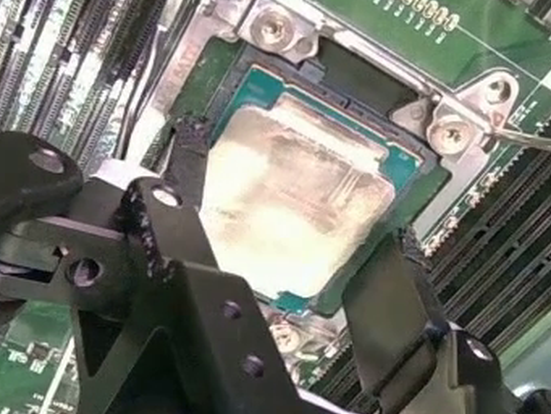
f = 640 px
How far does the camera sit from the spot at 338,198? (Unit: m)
Approximately 0.149 m.

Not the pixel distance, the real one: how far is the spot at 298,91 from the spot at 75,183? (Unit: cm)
Approximately 5.6 cm.

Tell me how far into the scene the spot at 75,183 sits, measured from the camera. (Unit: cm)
Approximately 10.3 cm.

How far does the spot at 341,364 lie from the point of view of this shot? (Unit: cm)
Approximately 18.5 cm.

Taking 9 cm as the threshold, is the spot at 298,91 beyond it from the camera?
Yes.

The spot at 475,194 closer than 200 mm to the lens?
Yes.

